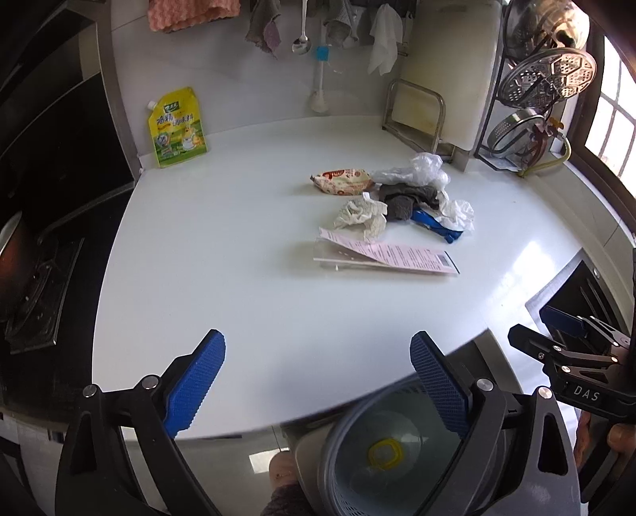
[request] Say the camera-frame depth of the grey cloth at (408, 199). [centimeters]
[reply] The camera is 33 cm from the grey cloth at (408, 199).
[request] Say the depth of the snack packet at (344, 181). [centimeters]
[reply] The camera is 38 cm from the snack packet at (344, 181).
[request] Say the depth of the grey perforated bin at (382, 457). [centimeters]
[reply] The camera is 38 cm from the grey perforated bin at (382, 457).
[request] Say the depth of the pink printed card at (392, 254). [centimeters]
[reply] The camera is 29 cm from the pink printed card at (392, 254).
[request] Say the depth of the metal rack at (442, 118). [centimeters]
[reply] The camera is 39 cm from the metal rack at (442, 118).
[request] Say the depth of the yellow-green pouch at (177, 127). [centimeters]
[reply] The camera is 42 cm from the yellow-green pouch at (177, 127).
